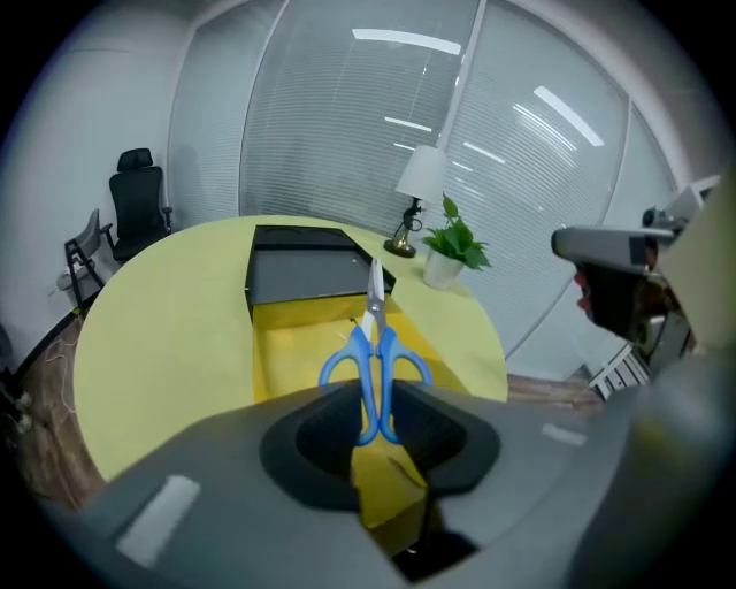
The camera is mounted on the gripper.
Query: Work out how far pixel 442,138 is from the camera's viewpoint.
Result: Around 22.4 in.
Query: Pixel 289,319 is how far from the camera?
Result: It's about 8.4 in away.
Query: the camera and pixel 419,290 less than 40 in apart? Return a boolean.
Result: True
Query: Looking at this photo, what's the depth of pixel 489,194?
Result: 25.9 in, roughly.
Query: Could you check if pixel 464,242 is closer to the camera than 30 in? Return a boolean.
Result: True
